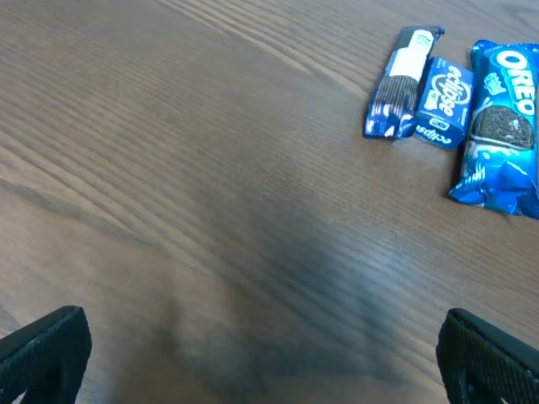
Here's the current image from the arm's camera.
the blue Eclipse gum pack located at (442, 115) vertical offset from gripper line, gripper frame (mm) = 4 up
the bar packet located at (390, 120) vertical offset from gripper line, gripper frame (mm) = 3 up
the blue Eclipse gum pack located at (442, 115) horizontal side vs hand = right
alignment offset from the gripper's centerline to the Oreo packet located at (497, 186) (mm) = 144 to the right, 25 down
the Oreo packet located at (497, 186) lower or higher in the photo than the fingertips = higher
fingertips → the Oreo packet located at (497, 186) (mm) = 201
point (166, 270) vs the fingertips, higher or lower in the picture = higher
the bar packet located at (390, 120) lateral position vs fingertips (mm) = 88 to the right
